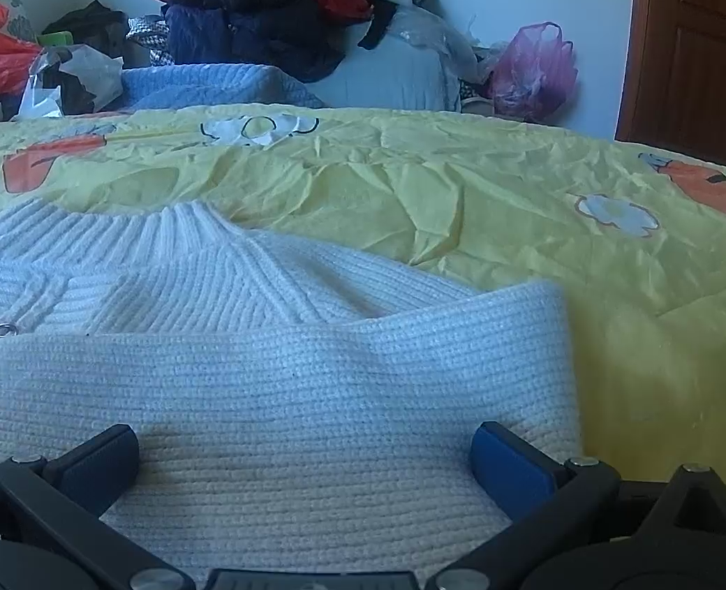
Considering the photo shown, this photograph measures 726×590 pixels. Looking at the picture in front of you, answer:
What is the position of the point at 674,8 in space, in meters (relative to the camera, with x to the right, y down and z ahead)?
(1.190, -1.066, 1.477)

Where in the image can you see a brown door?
(724, 3)

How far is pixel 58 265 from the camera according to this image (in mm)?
227

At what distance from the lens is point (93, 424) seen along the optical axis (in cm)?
14.3

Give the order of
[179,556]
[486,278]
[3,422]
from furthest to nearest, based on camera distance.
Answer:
[486,278], [3,422], [179,556]

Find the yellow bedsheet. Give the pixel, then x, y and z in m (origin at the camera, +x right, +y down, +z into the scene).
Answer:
(493, 184), at (0.082, -0.068, 0.313)

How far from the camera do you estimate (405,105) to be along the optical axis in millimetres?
1473

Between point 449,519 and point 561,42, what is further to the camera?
point 561,42

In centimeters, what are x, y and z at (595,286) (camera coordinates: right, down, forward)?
(11.1, -0.5, 23.1)

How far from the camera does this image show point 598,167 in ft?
1.231

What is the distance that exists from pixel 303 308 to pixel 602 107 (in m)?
2.002

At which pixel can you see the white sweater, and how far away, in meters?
(249,373), 0.164 meters

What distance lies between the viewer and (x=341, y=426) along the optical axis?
0.147 meters

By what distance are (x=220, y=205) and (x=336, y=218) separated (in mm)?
72

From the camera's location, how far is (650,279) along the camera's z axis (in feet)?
0.787

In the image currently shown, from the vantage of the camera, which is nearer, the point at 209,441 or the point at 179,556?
the point at 179,556

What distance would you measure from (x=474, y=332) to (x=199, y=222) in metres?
0.157

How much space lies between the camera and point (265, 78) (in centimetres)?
61.9

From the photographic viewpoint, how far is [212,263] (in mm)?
222

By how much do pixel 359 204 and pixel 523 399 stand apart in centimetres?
17.4
